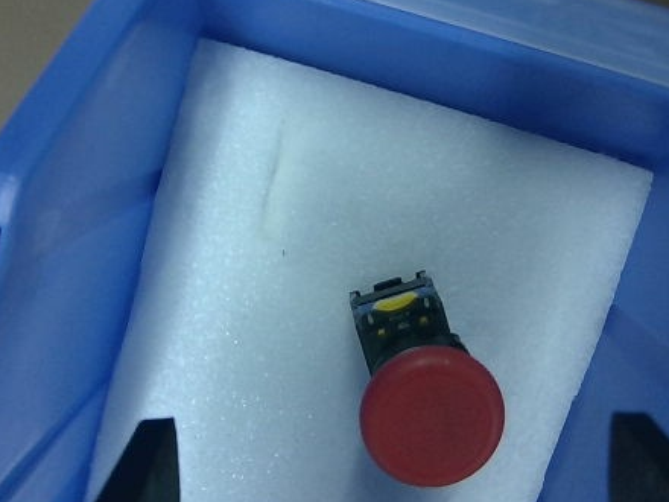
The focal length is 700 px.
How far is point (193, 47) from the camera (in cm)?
25.3
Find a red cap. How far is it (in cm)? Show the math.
Pixel: (431, 416)
Edges: (381, 467), (482, 365)
Size in the image = sqrt((482 - 381)**2 + (467 - 365)**2) = 144 px
Actual size ~ 3.8 cm
Distance from the camera = focal length * actual size / size in the image = 700 * 3.8 / 144 = 18.5 cm
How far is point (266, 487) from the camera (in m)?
0.267
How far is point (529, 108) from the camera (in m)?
0.240
